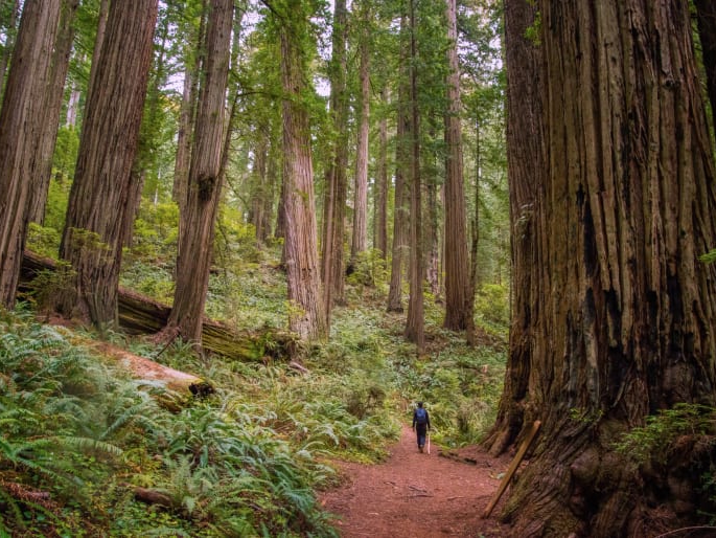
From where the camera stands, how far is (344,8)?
551 inches

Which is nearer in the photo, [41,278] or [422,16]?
[41,278]

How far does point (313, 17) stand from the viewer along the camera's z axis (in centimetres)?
1035

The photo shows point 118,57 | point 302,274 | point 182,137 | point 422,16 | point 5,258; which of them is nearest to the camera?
point 5,258

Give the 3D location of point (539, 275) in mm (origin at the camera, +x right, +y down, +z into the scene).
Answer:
(2374, 90, 5973)

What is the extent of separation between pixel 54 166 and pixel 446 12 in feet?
61.1

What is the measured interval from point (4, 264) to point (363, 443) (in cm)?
568

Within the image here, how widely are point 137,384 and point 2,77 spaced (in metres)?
22.1

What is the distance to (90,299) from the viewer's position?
673cm

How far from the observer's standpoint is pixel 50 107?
12822mm

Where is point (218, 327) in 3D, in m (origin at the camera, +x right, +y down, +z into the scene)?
(-2.95, 1.23, 9.43)

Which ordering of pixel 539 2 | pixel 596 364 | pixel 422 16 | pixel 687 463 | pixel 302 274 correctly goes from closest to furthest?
pixel 687 463 < pixel 596 364 < pixel 539 2 < pixel 302 274 < pixel 422 16

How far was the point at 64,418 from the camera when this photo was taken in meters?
2.94

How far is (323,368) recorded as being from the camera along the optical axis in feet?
33.6

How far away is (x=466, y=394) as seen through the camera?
12.3 meters

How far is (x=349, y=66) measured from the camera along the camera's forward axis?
13258 millimetres

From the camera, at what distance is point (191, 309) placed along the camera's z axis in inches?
320

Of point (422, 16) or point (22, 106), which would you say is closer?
point (22, 106)

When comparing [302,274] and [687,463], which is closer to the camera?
[687,463]

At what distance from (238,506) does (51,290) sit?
15.5 feet

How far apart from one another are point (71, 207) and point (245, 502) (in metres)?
5.62

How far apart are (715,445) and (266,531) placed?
2.77 metres

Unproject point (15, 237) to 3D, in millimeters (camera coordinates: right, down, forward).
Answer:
(-4507, -417, 5753)
